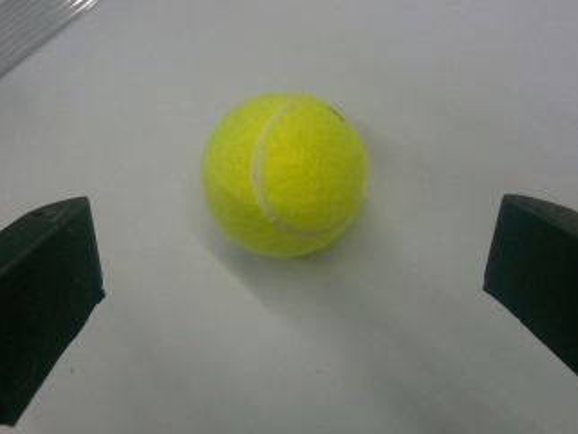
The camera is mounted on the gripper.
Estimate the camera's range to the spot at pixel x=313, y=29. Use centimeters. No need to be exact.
25 centimeters
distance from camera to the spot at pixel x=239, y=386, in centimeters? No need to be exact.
16 centimeters
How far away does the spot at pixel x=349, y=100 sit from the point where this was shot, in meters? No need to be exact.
0.22 meters
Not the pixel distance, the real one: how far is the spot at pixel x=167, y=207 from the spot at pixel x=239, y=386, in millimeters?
99 millimeters
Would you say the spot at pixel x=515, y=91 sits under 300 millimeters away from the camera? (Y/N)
Y
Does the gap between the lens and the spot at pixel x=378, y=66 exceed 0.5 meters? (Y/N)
N
